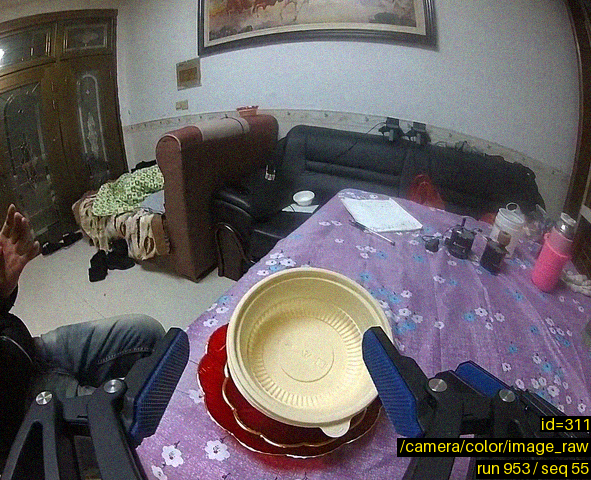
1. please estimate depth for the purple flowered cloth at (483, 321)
about 35.7 cm
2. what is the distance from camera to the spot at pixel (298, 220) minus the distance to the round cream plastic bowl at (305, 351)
about 122.5 cm
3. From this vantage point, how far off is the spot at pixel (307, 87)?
about 172.7 cm
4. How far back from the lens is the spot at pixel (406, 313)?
about 38.6 cm
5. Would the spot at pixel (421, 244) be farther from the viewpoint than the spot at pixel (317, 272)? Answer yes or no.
yes
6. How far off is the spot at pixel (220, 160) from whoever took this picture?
about 142.6 cm
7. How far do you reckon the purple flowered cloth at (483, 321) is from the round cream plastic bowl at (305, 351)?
about 33.3 cm
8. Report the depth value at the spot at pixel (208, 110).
about 212.8 cm
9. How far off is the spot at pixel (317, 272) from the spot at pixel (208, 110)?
about 235.8 cm
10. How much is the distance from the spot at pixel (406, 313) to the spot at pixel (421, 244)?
about 25.2 cm
